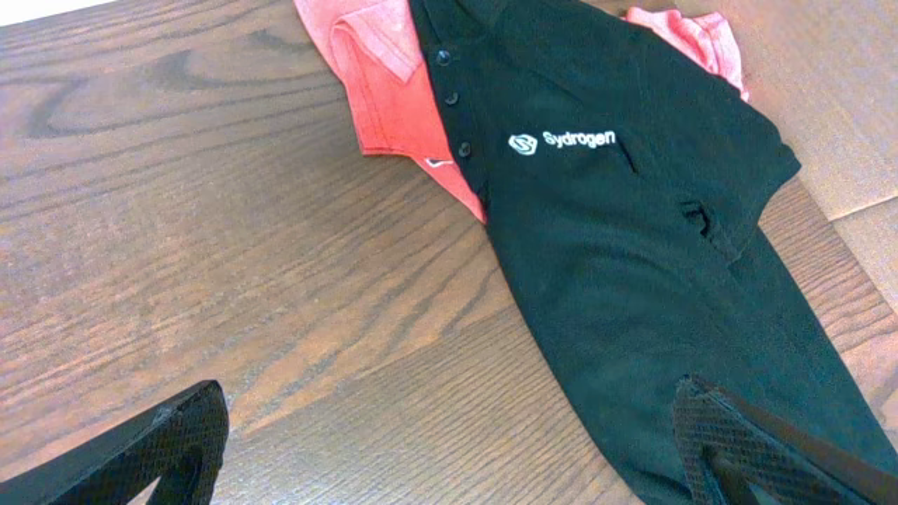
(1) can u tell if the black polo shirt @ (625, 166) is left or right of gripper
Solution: right
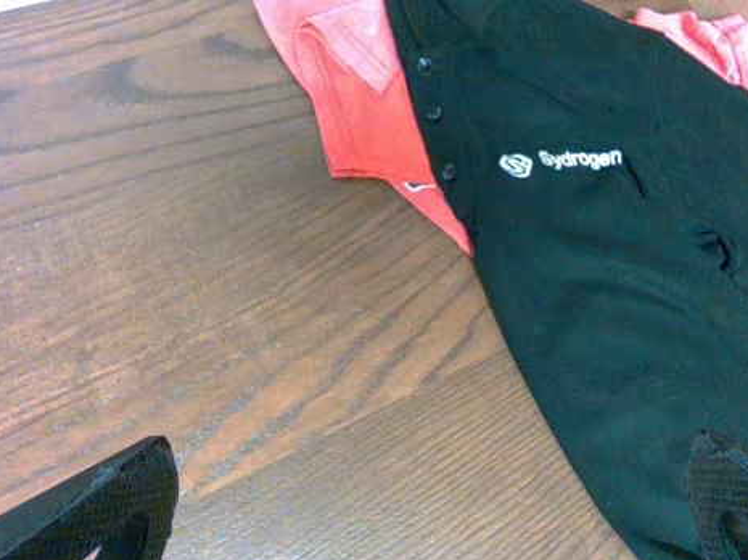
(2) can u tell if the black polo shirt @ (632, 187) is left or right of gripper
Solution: right
